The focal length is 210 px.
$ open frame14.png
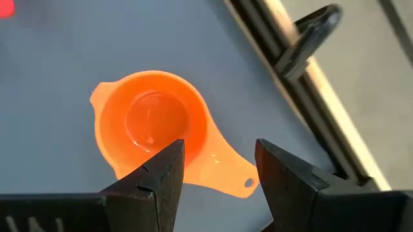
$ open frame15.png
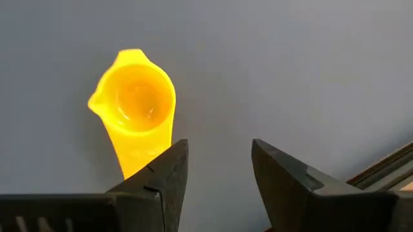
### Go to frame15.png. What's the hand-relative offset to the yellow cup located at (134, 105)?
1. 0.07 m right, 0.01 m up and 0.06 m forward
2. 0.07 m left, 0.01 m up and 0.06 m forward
2.

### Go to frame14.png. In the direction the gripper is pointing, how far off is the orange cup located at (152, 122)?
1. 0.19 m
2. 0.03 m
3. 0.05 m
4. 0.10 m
4.

